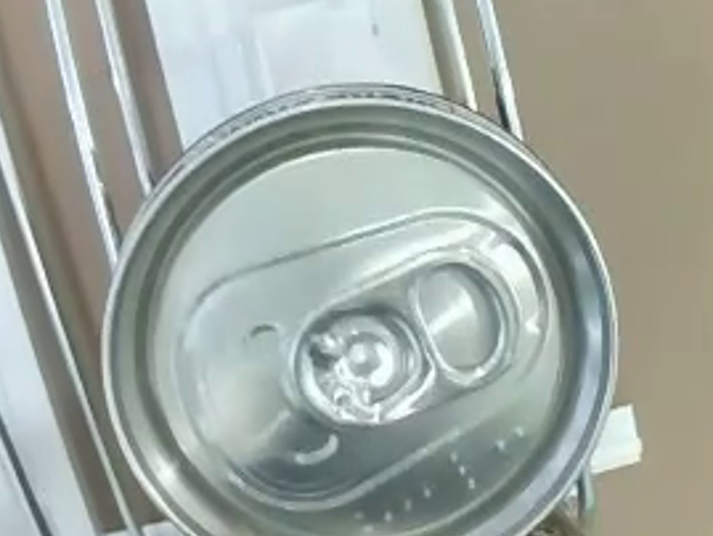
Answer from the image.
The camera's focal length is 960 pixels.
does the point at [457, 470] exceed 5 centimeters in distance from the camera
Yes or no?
Yes.
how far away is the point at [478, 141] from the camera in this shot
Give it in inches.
3.9 inches.
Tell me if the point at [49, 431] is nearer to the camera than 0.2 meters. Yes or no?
No.
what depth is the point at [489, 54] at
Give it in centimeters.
23.9 centimeters.
